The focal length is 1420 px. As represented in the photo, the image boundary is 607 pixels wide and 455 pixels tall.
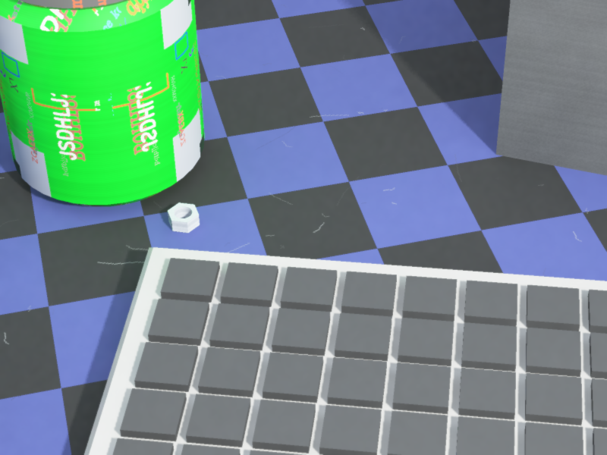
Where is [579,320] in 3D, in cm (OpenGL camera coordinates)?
(8.4, -2.8, -43.2)

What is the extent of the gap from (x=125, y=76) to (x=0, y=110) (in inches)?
4.09

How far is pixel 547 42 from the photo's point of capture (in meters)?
0.483

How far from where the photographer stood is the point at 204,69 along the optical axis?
0.565 meters

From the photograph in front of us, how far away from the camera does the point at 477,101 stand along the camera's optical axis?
0.546 m

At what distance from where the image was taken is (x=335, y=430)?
1.312ft

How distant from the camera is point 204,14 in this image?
0.596 meters

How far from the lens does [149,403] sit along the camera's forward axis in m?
0.409

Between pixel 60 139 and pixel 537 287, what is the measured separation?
16.6 centimetres

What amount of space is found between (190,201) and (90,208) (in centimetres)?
3.5

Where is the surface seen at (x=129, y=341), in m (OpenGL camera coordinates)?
(-0.053, -0.035, -0.432)

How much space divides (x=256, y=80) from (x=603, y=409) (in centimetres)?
21.7

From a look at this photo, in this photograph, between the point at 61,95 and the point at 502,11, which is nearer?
the point at 61,95

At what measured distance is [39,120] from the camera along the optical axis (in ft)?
1.557

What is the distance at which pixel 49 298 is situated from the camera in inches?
18.39

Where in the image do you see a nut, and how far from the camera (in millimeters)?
[181,213], 495 millimeters

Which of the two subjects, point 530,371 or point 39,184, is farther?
point 39,184

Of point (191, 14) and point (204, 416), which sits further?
point (191, 14)
